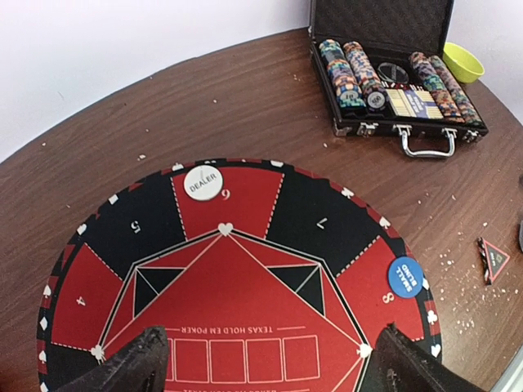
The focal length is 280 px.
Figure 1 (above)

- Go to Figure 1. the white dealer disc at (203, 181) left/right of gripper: left
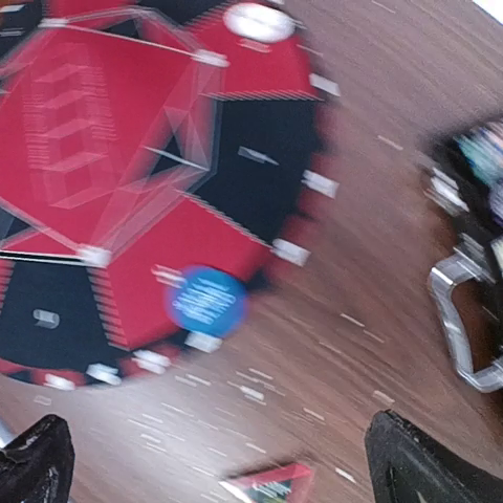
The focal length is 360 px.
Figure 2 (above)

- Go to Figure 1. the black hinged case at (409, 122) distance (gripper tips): 0.37 m
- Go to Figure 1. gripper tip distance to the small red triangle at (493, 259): 0.37 m
